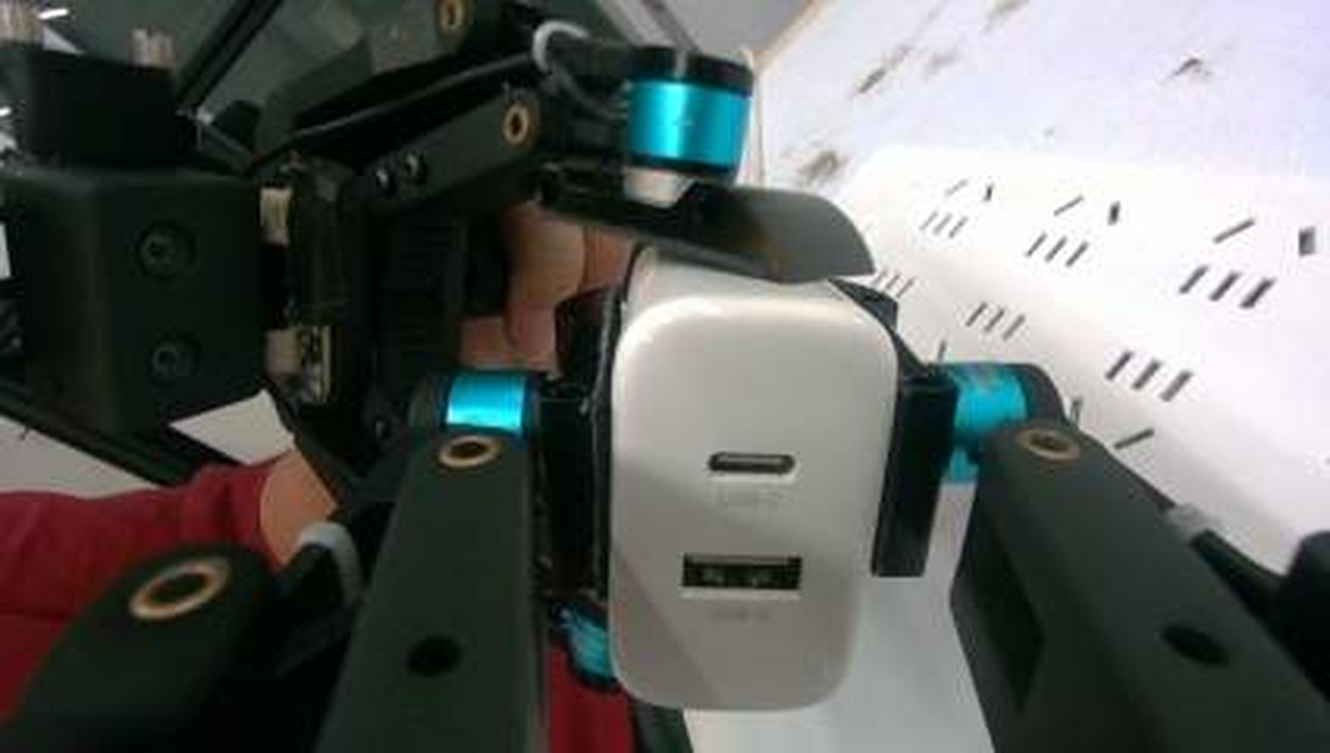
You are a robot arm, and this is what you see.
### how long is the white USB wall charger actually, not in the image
0.058 m.

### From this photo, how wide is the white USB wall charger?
0.034 m.

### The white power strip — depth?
0.159 m.

